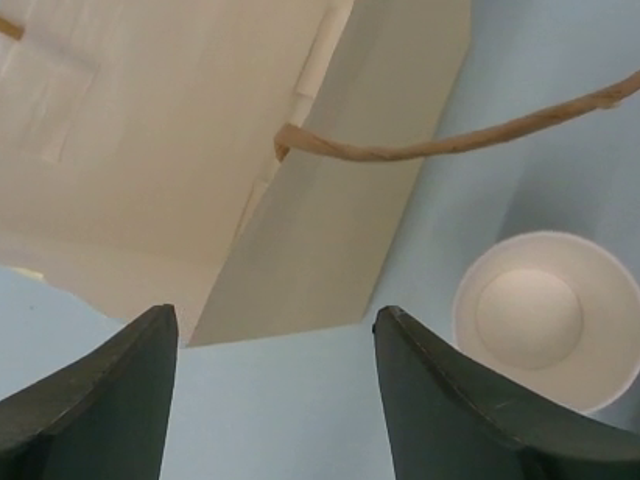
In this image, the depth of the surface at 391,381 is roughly 13.4 centimeters.
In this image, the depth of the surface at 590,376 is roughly 29.5 centimeters.
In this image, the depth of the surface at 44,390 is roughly 9.0 centimeters.
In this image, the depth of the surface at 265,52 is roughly 37.6 centimeters.
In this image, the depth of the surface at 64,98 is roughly 23.8 centimeters.
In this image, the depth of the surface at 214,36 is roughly 31.8 centimeters.
